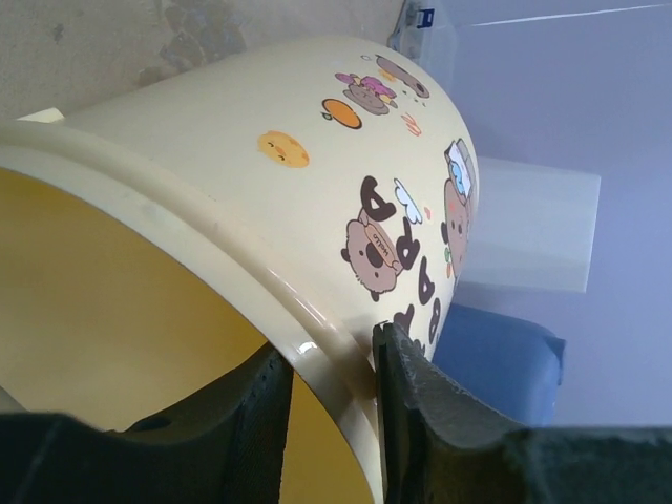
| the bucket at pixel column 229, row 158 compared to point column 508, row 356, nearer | The bucket at pixel column 229, row 158. |
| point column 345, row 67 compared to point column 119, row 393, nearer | Point column 345, row 67. |
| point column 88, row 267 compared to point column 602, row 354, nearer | Point column 88, row 267. |
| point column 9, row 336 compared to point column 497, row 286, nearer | Point column 9, row 336. |
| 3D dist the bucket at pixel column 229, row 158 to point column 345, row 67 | 11 cm. |
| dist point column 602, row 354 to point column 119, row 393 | 68 cm. |
